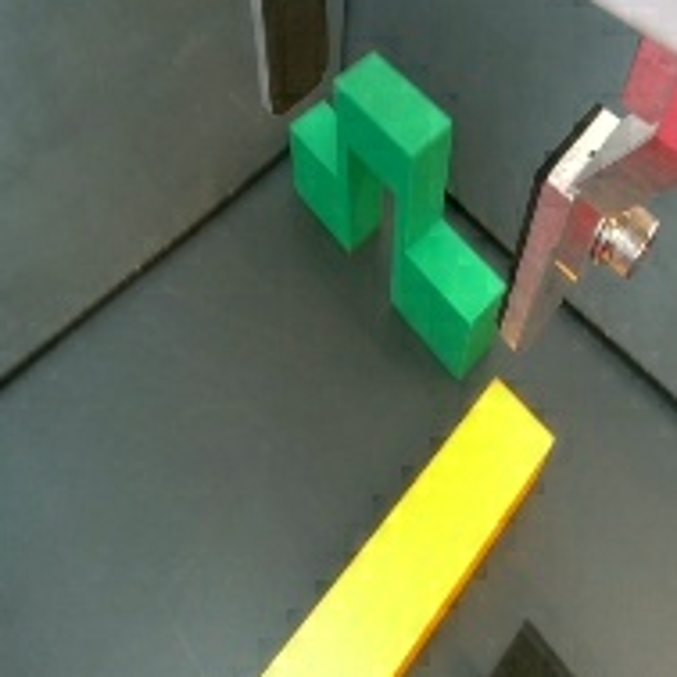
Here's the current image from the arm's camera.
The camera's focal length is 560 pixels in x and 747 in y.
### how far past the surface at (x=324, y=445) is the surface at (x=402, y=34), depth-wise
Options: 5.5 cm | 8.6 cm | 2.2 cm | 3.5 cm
8.6 cm

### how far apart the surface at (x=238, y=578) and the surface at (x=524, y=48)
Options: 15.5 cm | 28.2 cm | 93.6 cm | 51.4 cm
28.2 cm

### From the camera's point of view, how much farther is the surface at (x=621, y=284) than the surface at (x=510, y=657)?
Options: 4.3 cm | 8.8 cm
8.8 cm

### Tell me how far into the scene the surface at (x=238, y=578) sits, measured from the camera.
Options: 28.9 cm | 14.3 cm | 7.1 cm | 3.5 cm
28.9 cm

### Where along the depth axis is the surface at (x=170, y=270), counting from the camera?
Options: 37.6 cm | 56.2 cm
37.6 cm

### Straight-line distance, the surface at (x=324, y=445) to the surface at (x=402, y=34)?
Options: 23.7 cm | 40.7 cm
23.7 cm

